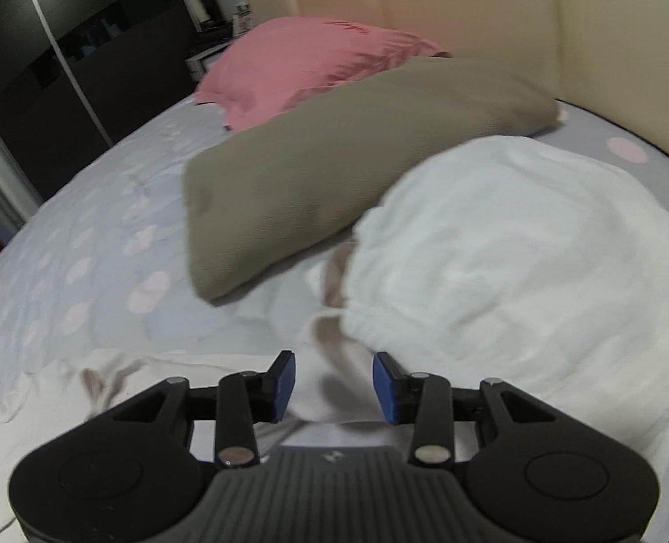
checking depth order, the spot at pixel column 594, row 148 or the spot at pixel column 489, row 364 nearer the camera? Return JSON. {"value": "spot at pixel column 489, row 364"}
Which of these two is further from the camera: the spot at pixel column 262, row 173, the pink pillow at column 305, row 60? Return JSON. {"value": "pink pillow at column 305, row 60"}
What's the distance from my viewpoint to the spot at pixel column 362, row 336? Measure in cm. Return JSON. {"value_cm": 15.2}
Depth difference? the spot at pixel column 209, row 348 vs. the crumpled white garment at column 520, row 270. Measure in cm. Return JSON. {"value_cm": 14.4}
